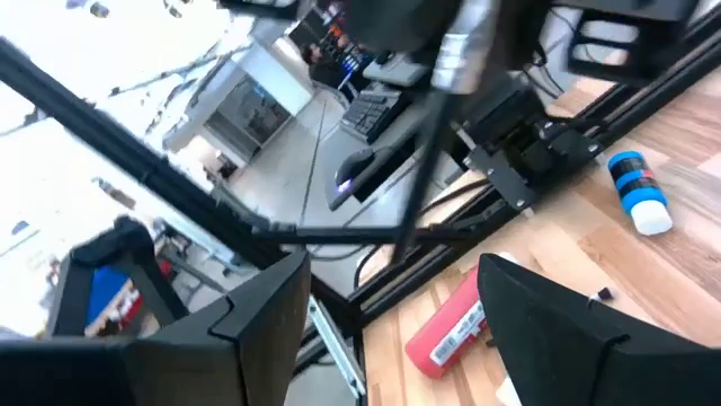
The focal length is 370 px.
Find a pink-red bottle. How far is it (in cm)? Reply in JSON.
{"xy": [448, 327], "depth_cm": 40.1}
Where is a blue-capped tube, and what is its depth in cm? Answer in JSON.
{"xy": [638, 194], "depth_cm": 35.4}
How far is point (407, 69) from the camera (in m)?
0.888
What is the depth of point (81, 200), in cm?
351.6
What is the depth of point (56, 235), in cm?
348.5
